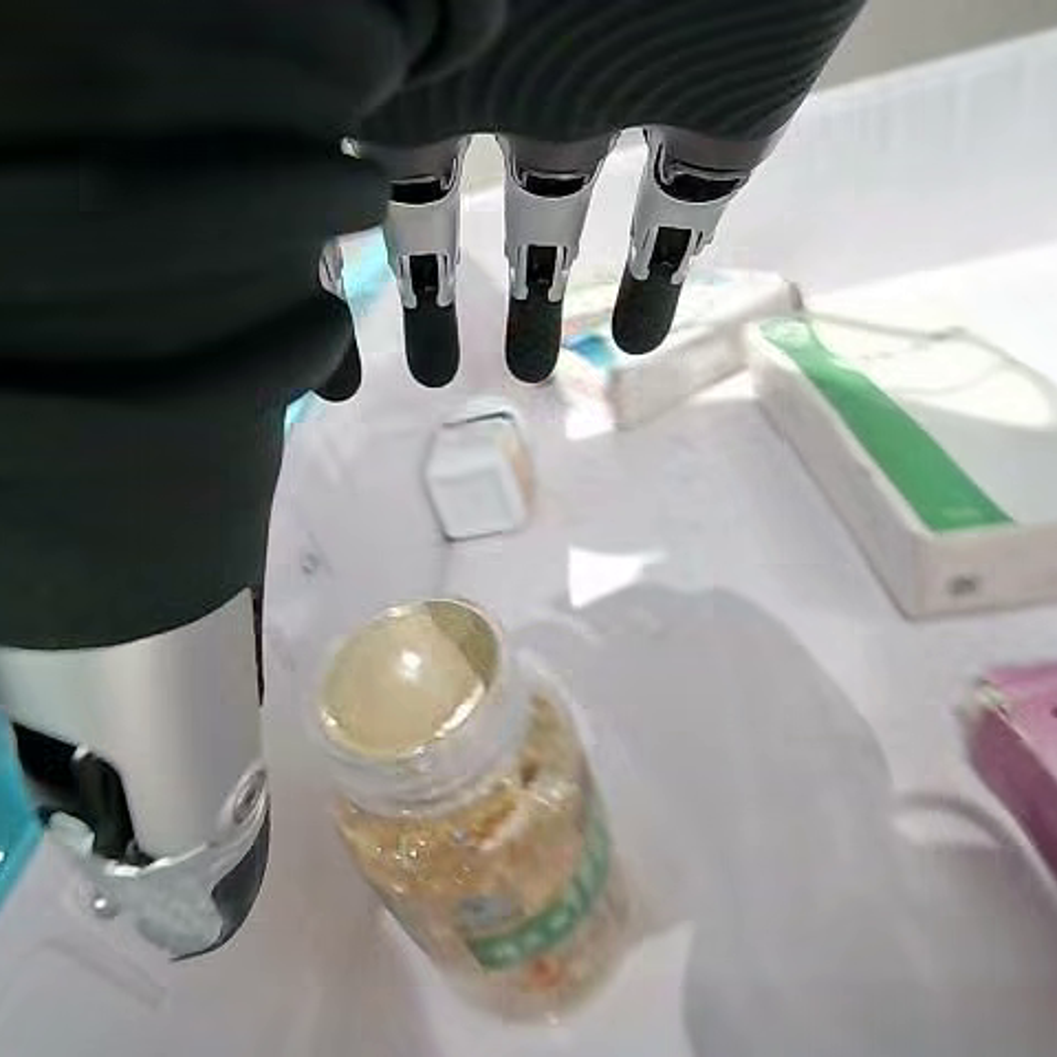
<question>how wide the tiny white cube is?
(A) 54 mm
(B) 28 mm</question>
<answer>A</answer>
